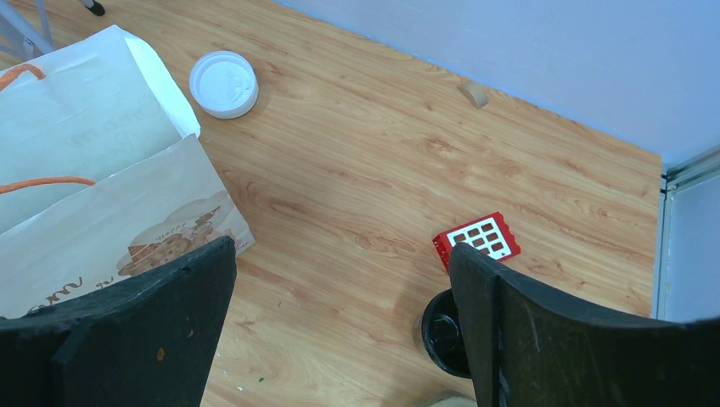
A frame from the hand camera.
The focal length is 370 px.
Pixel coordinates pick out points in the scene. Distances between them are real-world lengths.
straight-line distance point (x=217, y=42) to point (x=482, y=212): 504 millimeters
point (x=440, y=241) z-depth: 486 millimeters
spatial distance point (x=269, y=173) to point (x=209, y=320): 415 millimeters
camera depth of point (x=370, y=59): 618 millimeters
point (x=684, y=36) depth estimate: 448 millimeters
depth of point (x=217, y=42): 598 millimeters
